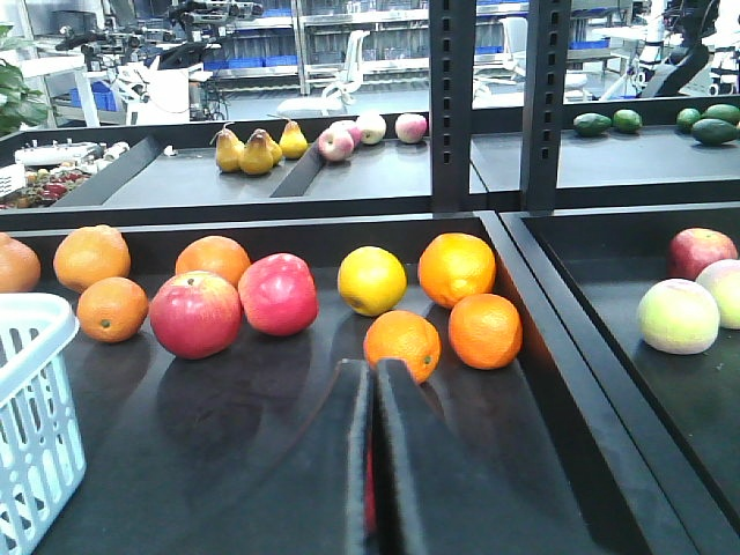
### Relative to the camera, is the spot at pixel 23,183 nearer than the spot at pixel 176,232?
nope

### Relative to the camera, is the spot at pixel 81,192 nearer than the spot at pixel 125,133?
yep

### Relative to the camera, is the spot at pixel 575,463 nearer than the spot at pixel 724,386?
yep

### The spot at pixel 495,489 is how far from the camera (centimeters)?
That's 7.2 centimetres.

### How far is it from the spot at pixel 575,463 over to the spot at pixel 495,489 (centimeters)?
I'd say 40.6 centimetres.

